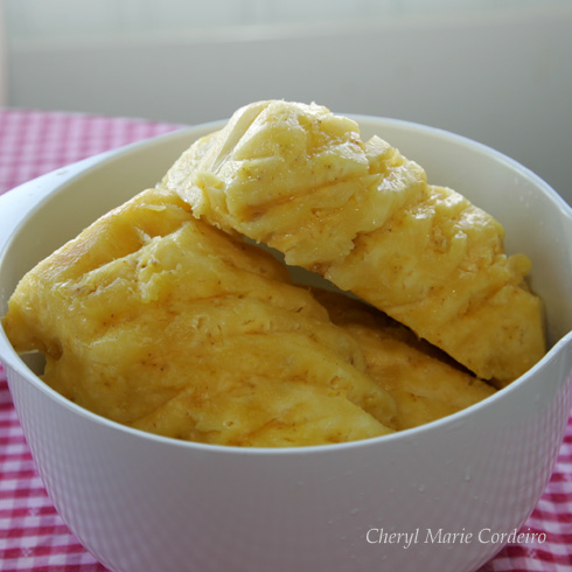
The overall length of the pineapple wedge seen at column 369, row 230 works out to 140 millimetres.
